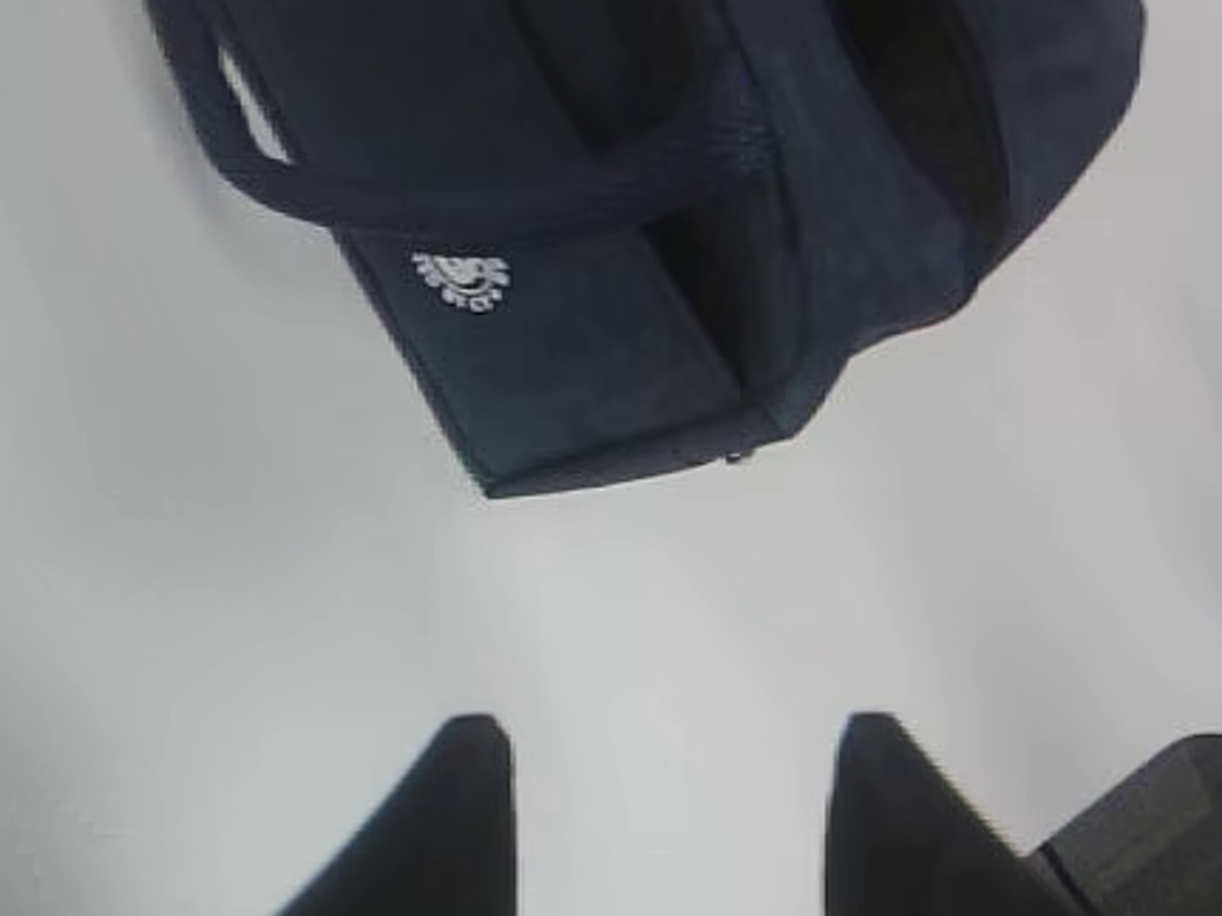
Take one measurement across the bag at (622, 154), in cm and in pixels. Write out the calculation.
True span ≈ 17.1 cm
Endpoints: (208, 154), (1092, 154)
Span in the image = 1092 − 208 = 884 px
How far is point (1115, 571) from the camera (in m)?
0.47
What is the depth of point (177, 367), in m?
0.34
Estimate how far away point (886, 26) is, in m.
0.28
